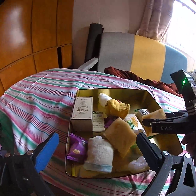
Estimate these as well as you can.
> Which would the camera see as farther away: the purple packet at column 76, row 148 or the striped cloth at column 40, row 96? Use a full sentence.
In terms of distance to the camera, between the purple packet at column 76, row 148 and the striped cloth at column 40, row 96 the larger belongs to the striped cloth.
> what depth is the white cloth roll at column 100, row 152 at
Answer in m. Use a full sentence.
Seen from the camera, the white cloth roll at column 100, row 152 lies at a depth of 0.149 m.
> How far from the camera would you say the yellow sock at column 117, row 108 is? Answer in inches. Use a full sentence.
The yellow sock at column 117, row 108 lies at roughly 9.2 in from the camera.
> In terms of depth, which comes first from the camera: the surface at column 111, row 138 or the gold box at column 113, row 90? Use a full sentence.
Of the surface at column 111, row 138 and the gold box at column 113, row 90, the one in front from the camera's view is the surface at column 111, row 138.
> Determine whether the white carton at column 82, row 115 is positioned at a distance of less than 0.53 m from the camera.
Yes
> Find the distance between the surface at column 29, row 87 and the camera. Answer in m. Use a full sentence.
The camera is separated from the surface at column 29, row 87 by 0.431 m.
